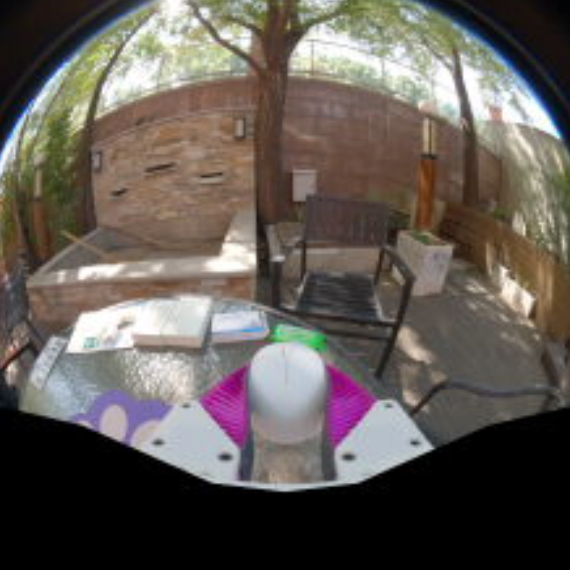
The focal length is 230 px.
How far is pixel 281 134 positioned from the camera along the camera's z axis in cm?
245.2

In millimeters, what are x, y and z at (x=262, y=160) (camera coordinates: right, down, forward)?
(-277, -1545, 2543)

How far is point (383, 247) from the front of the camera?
3.945 feet

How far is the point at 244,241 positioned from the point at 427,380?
1.579 meters

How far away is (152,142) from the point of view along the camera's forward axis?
223.8 centimetres

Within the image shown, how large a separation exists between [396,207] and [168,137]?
143.35 inches

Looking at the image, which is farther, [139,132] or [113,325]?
[139,132]

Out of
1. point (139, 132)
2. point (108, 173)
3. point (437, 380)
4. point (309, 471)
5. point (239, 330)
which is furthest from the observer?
point (108, 173)

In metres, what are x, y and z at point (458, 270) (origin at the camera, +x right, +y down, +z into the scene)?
(2.379, -0.195, 2.448)

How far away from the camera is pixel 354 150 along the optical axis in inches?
112.90

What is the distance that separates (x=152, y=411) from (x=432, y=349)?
5.376ft

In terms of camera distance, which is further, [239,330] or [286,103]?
[286,103]

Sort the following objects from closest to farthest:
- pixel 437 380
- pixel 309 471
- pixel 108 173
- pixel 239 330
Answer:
1. pixel 309 471
2. pixel 239 330
3. pixel 437 380
4. pixel 108 173

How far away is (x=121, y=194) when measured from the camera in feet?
8.207

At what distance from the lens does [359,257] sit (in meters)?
2.269

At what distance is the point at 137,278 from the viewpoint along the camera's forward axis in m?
1.200

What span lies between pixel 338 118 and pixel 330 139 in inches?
15.24

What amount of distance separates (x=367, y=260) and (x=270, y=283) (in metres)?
1.043

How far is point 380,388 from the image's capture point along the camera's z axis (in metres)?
0.304

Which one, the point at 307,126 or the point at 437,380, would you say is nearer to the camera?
the point at 437,380

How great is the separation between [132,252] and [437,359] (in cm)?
366.2

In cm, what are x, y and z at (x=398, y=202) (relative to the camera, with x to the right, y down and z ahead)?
(190.2, -137.7, 331.3)

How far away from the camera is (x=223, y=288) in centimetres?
131.0
